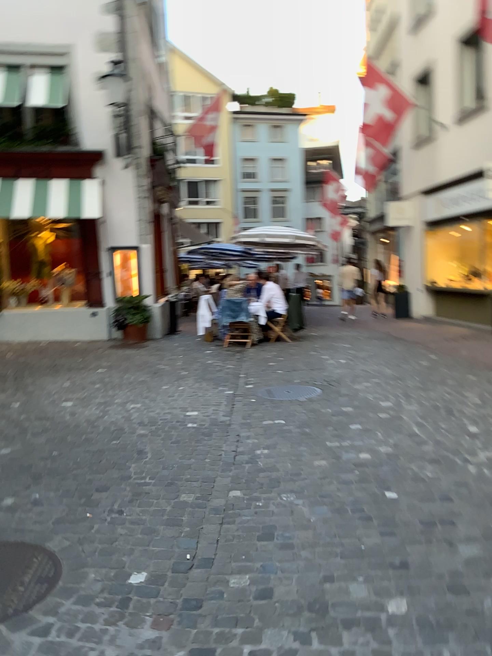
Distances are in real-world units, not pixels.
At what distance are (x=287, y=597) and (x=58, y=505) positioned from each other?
1.53m

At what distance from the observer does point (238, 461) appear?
386cm

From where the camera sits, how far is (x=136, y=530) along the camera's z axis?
283 cm

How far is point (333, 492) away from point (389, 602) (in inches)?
42.2

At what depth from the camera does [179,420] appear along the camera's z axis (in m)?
4.86

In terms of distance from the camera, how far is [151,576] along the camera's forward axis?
2408 mm

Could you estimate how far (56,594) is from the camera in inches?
89.0

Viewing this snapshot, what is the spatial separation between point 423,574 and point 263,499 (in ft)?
3.49

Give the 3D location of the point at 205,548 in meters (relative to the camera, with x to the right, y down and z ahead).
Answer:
(-0.20, 1.11, 2.65)

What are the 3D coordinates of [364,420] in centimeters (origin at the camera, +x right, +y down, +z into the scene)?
(102, 85, 466)

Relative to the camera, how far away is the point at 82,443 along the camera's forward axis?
166 inches

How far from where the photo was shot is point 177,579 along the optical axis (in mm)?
2389

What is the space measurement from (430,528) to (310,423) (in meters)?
1.98

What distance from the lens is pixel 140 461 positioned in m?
3.86

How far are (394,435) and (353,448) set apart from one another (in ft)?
1.43

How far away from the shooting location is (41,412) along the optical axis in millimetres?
4992

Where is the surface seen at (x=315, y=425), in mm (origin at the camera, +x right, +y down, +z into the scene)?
(597, 888, 4609)
